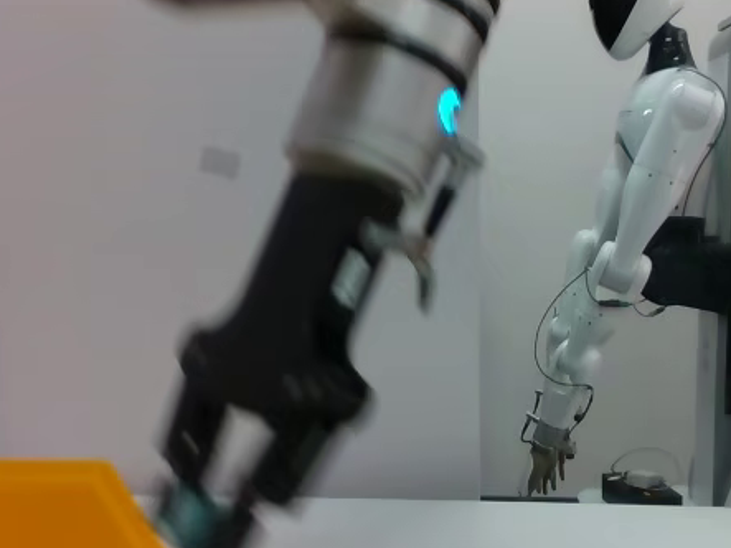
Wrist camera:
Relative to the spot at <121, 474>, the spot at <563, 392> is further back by 113.4 centimeters.
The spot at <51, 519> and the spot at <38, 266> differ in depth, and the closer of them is the spot at <51, 519>.
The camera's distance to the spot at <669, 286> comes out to 197.0 centimeters.
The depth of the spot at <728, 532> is 67.8 centimeters.
